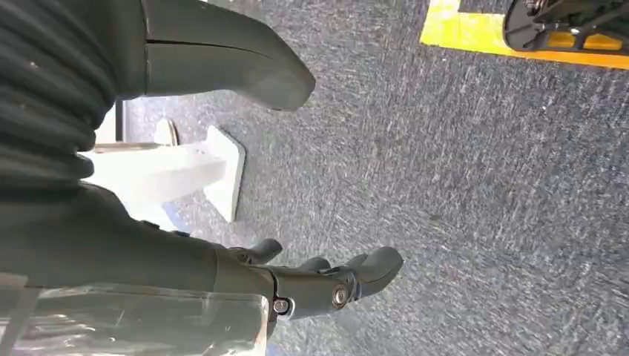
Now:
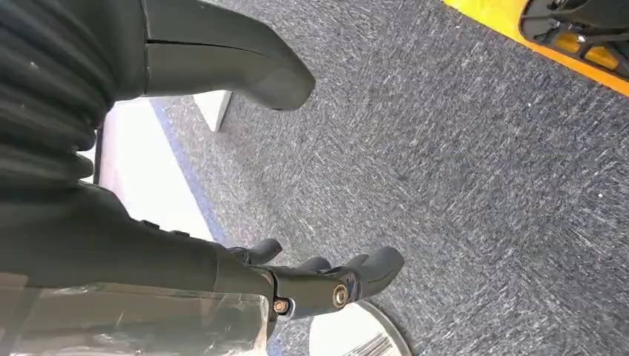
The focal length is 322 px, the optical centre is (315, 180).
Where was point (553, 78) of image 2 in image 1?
[558, 77]
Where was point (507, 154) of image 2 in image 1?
[540, 162]
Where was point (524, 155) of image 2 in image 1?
[559, 158]
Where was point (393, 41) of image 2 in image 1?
[385, 89]
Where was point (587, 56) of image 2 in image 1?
[586, 46]
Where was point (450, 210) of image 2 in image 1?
[499, 237]
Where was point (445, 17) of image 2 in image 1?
[429, 55]
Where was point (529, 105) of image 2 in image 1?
[544, 108]
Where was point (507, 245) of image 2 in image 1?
[580, 259]
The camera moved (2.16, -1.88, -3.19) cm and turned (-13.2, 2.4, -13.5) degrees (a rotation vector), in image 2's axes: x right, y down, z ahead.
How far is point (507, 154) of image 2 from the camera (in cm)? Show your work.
In image 1: (540, 162)
Lens distortion: small
Without the rotation = (540, 162) rotated by (13.2, -2.4, 13.5) degrees = (532, 140)
Shift in x = 532 - 507 = 25 px
Pixels from centre = 532 - 315 = 217 px
Depth = (focal length * move right - pixels from centre * move ahead) / shift = (322 * 2.16 - 217 * (-3.19)) / 25 = (695.52 - (-692.23)) / 25 = 1387.75 / 25 = 55.5 cm
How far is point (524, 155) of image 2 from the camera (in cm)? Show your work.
In image 1: (559, 158)
Lens distortion: small
Without the rotation = (559, 158) rotated by (13.2, -2.4, 13.5) degrees = (551, 140)
Shift in x = 551 - 524 = 27 px
Pixels from centre = 551 - 315 = 236 px
Depth = (focal length * move right - pixels from centre * move ahead) / shift = (322 * 2.16 - 236 * (-3.19)) / 27 = (695.52 - (-752.84)) / 27 = 1448.36 / 27 = 53.6 cm
